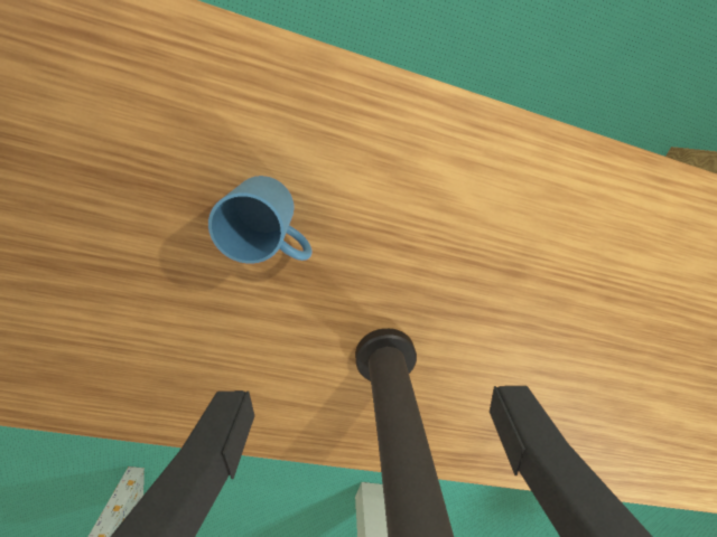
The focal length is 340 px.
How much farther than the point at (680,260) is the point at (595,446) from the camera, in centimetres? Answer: 15.7 centimeters
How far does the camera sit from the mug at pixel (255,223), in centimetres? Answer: 41.9 centimeters
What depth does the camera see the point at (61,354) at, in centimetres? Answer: 48.2 centimeters
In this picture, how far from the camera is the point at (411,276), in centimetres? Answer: 46.8 centimeters
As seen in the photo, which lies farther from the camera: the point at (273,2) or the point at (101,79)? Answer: the point at (273,2)
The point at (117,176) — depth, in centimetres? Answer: 39.0 centimeters
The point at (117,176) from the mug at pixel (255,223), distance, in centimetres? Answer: 15.9 centimeters
